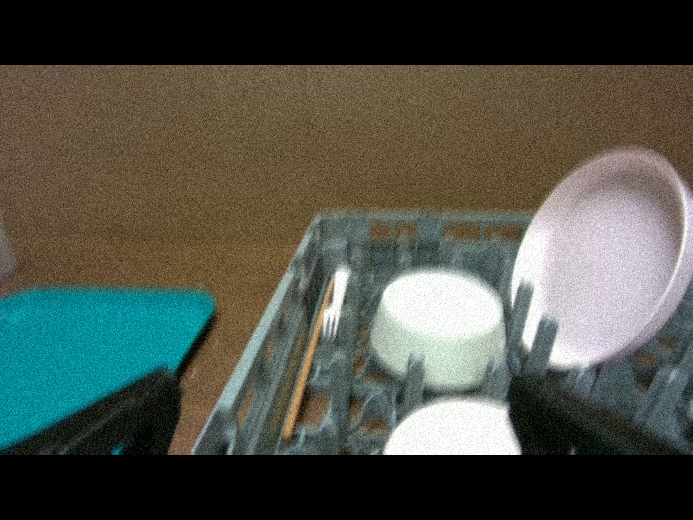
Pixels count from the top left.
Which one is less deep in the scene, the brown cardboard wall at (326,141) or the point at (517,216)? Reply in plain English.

The point at (517,216), by the look of it.

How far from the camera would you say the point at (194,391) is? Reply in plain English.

I'd say 332 millimeters.

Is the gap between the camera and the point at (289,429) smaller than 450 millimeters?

yes

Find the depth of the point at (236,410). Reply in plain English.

It's about 198 millimeters away.

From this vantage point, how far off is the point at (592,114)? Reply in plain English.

508 millimeters or so.

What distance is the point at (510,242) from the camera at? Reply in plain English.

It's roughly 474 millimeters from the lens.

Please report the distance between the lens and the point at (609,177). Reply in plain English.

The point at (609,177) sits about 312 millimeters away.

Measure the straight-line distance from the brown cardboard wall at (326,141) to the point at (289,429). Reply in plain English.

It's about 442 millimeters.

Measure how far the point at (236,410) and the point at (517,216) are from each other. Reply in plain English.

Just about 396 millimeters.

